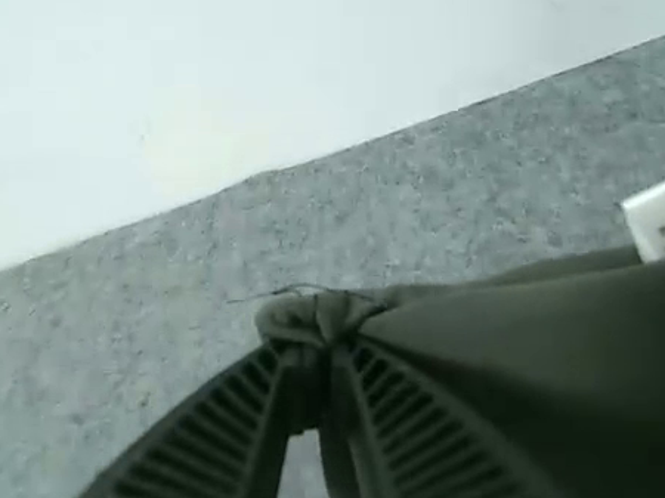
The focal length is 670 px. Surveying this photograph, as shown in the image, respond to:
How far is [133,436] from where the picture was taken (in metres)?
0.314

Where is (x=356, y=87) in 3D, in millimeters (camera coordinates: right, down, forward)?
(13, -87, 359)

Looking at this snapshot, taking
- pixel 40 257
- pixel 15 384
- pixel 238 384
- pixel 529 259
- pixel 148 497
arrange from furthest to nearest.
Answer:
pixel 40 257 → pixel 15 384 → pixel 529 259 → pixel 238 384 → pixel 148 497

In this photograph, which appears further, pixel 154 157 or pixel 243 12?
pixel 154 157

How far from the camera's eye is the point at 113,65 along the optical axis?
342 mm

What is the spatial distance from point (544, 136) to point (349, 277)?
121mm

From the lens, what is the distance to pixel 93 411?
0.334m

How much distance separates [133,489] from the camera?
0.292 ft

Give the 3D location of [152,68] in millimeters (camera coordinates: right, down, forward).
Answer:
(-92, -92, 344)

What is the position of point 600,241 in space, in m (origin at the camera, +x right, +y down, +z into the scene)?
(0.115, -0.003, 0.281)

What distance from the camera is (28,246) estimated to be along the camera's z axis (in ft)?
1.398

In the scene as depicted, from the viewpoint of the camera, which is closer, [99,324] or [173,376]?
[173,376]

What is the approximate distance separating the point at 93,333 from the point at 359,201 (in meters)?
0.161

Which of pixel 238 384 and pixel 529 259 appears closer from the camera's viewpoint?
pixel 238 384

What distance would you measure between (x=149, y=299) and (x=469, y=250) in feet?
0.578

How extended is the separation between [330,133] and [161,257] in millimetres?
119

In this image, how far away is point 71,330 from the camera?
37.8 centimetres

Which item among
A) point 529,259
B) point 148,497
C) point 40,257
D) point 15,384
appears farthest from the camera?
point 40,257

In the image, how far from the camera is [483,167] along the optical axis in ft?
1.093

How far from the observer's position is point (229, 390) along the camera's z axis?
10.9 centimetres

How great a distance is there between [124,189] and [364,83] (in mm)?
155

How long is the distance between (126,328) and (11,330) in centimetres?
8.7

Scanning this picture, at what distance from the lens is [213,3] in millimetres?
321
